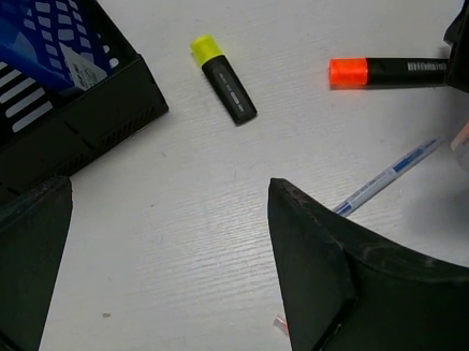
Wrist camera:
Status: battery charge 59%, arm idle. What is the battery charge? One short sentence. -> The battery charge is 59%.
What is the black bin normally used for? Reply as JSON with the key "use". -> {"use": "holding and storing items"}
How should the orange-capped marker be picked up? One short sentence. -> Grip it gently across the middle of its barrel so the cap stays on.
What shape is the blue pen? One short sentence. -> It is long, thin and straight.
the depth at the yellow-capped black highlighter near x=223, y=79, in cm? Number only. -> 41.4
